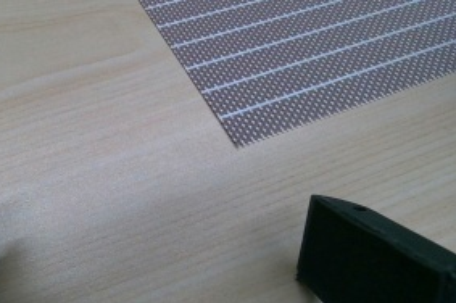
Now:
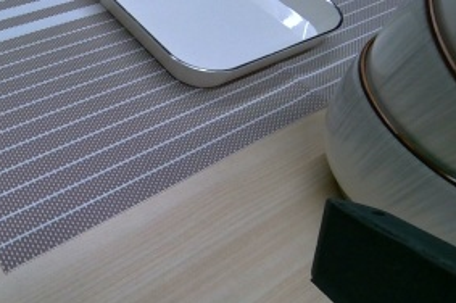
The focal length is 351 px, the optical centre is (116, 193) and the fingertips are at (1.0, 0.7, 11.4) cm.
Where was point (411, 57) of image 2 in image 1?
out of view
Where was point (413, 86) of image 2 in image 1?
out of view
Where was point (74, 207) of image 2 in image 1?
[309, 85]
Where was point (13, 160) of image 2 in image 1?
[228, 24]
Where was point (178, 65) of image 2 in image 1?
out of view
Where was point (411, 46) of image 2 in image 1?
out of view
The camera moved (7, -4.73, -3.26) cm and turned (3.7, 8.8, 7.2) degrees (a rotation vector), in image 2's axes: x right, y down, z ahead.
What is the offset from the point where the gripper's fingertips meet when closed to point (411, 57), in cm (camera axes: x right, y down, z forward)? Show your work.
Same point in image 1: out of view, so can't triangulate
Estimated depth ≈ 12.3 cm
Right of the camera ≈ 10.5 cm
Down from the camera ≈ -4.8 cm
From the fingertips = (right, down, depth) − fingertips = (10.5, -4.8, 12.3) − (1.0, 0.7, 11.4) = (9.5, -5.5, 0.9) cm
Between the fingers? no
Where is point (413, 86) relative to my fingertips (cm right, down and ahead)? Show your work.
Same point in image 1: out of view, so can't triangulate
Estimated depth ≈ 12.3 cm
Right of the camera = (x − centre x) × depth ÷ focal length = (413 − 116) × 12.3 ÷ 351 = 10.4 cm
Down from the camera = (y − centre y) × depth ÷ focal length = (86 − 193) × 12.3 ÷ 351 = -3.7 cm
From the fingertips = (right, down, depth) − fingertips = (10.4, -3.7, 12.3) − (1.0, 0.7, 11.4) = (9.4, -4.4, 0.9) cm
Between the fingers? no
